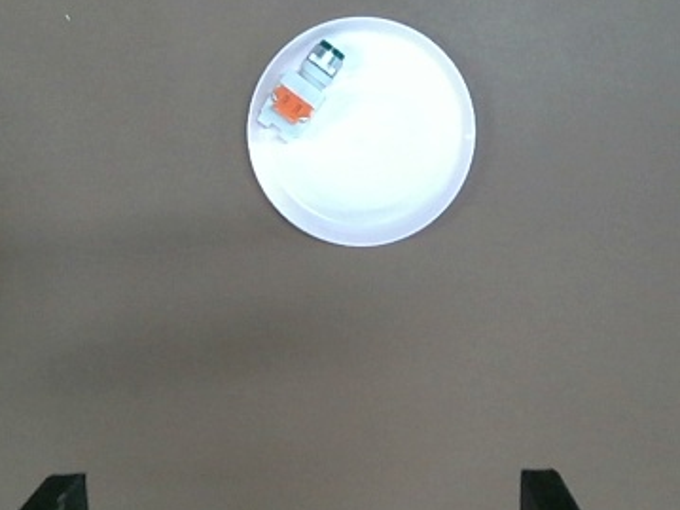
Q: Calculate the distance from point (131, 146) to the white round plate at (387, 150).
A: roughly 213 mm
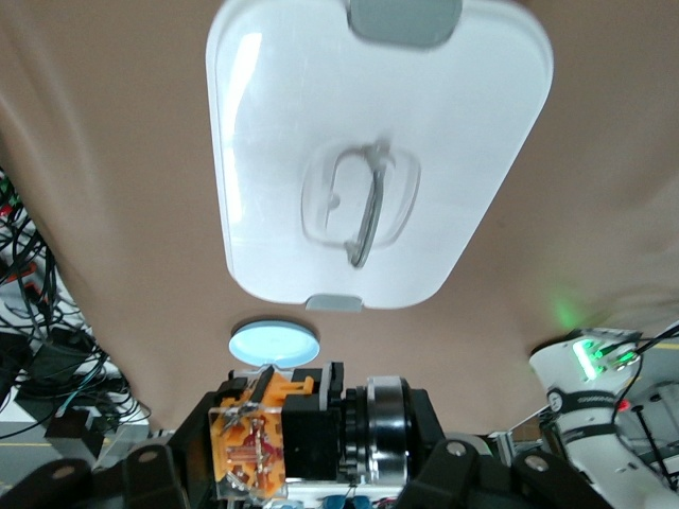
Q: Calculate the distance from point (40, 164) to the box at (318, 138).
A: roughly 404 mm
